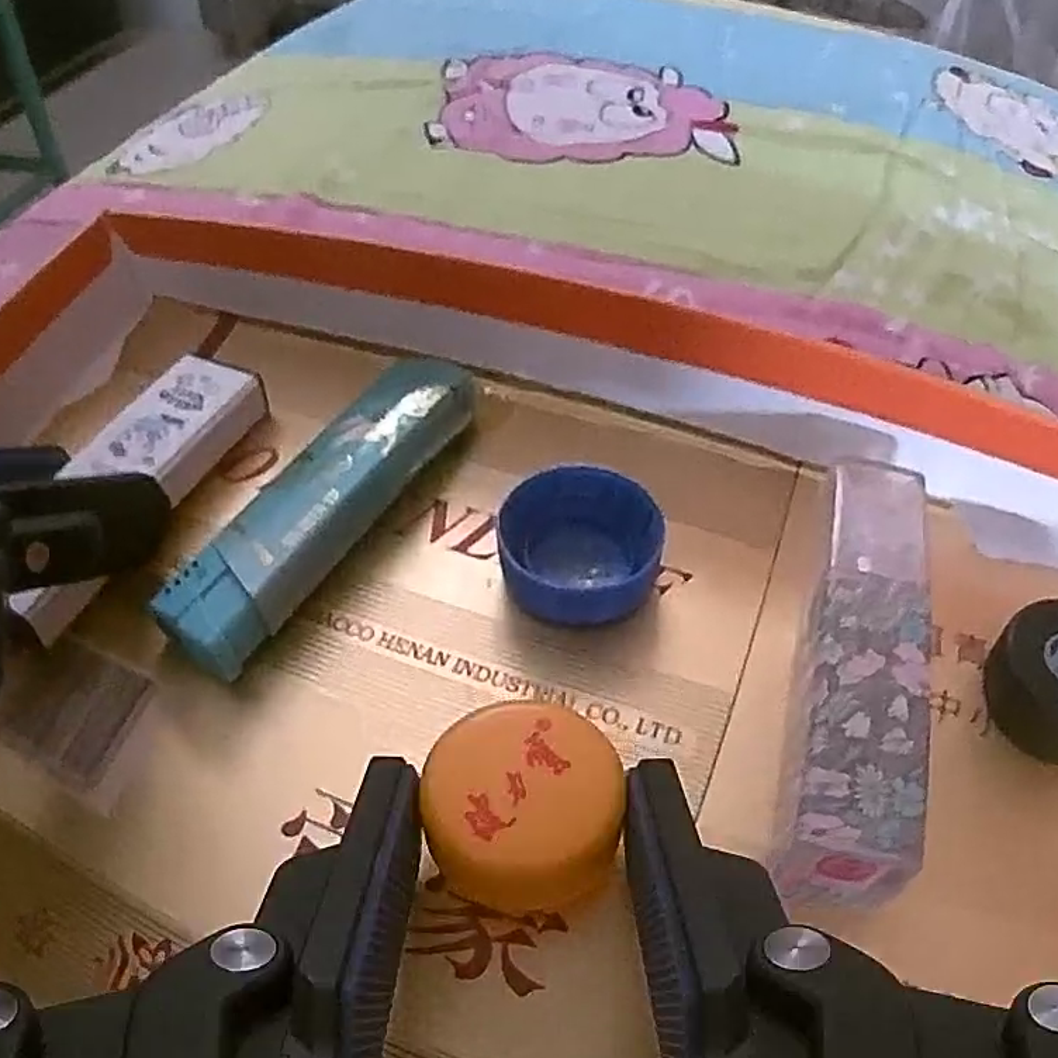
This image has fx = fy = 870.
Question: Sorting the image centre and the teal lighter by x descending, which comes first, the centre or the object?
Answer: The centre.

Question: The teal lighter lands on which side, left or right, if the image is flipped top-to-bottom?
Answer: Left.

